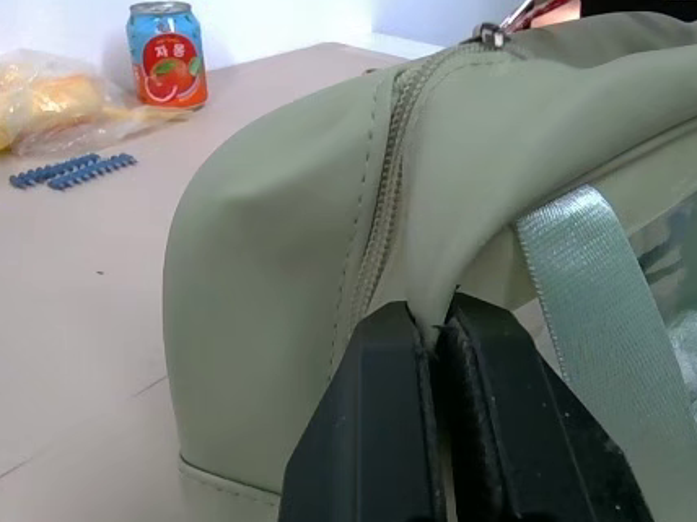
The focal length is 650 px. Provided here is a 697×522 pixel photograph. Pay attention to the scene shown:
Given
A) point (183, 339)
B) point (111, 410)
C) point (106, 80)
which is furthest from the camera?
point (106, 80)

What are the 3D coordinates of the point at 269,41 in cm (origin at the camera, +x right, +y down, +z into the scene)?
(-9.2, -25.8, 76.3)

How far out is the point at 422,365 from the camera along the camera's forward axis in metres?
0.075

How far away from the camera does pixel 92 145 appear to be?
1.675ft

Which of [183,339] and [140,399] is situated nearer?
[183,339]

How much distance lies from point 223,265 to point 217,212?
0.011 metres

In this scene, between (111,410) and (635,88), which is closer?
(635,88)

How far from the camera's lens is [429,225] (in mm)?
101

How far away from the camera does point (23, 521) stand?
0.219 metres

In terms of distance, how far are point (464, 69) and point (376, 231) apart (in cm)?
3.7

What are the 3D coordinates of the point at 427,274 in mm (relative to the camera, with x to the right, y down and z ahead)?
(12, 2, 97)

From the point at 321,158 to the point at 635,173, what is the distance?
58mm

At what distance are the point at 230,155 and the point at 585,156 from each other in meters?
0.067

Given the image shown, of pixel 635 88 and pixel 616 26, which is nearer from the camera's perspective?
pixel 635 88

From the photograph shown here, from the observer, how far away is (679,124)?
12.3 cm

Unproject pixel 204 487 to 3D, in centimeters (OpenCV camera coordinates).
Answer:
(-3.5, 5.5, 15.3)

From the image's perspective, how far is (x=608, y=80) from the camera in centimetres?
11.3

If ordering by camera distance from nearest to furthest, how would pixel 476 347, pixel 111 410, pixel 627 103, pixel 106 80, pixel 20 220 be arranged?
pixel 476 347, pixel 627 103, pixel 111 410, pixel 20 220, pixel 106 80

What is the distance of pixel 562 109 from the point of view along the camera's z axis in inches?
4.29

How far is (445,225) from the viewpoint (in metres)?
0.099

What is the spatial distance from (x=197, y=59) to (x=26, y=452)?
1.372 ft

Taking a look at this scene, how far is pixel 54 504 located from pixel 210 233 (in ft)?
0.514

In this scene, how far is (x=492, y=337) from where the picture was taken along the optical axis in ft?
0.253
